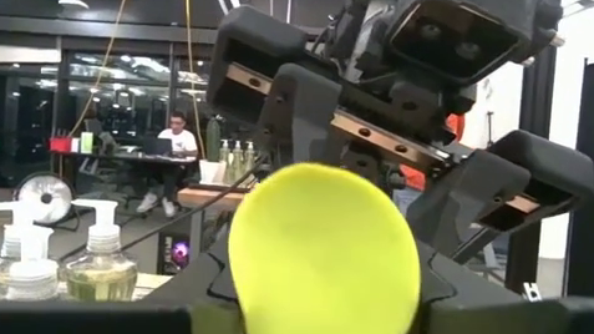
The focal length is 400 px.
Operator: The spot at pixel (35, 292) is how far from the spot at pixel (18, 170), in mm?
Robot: It's about 5282 millimetres.
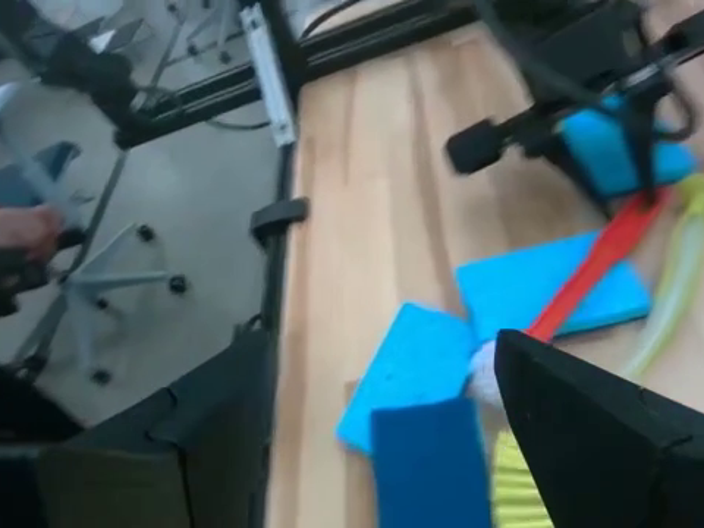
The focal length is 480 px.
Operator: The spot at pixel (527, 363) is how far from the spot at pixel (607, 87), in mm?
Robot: It's about 249 millimetres.
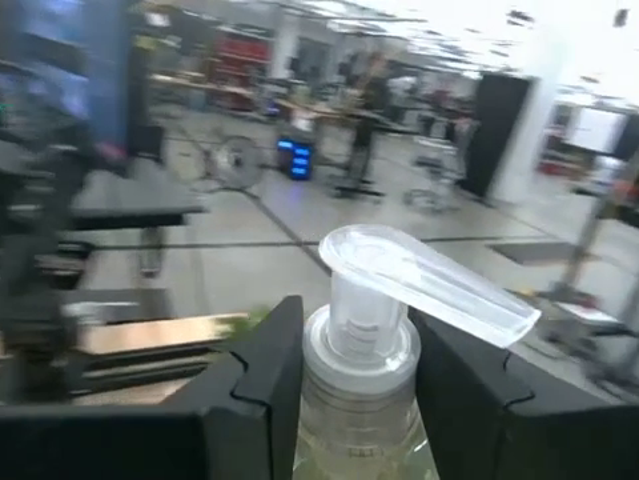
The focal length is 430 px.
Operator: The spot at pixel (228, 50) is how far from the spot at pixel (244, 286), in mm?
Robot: It's about 3314 millimetres.
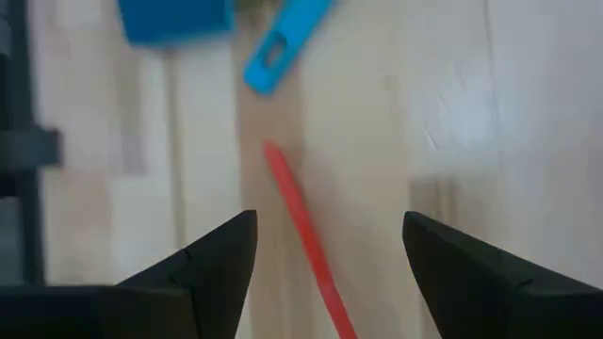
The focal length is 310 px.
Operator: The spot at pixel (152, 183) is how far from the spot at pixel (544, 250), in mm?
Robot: It's about 236 millimetres.
